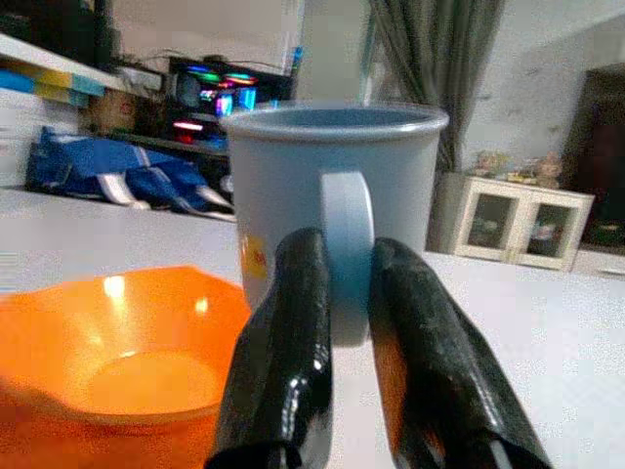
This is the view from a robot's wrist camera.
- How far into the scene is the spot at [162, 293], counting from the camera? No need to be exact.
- Approx. 33 centimeters.
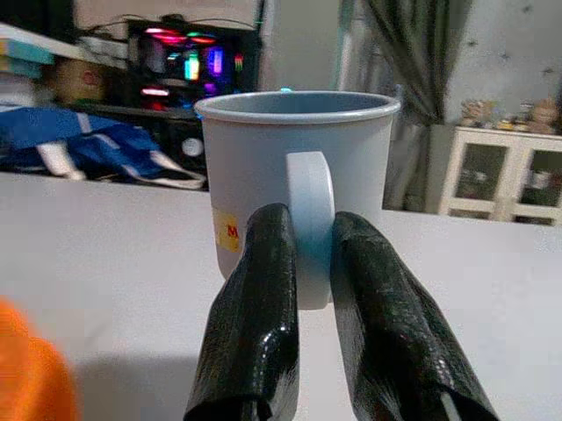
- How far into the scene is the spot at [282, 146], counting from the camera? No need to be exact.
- Approx. 12 centimeters.
